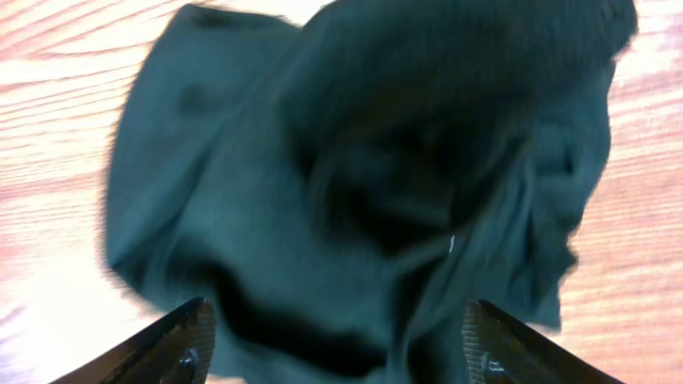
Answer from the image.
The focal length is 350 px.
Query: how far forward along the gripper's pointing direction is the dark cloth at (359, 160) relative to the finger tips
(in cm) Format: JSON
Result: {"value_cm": 9.7}
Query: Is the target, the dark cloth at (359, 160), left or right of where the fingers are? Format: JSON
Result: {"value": "right"}
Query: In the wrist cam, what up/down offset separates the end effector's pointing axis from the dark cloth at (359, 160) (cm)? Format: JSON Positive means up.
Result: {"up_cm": 1.1}
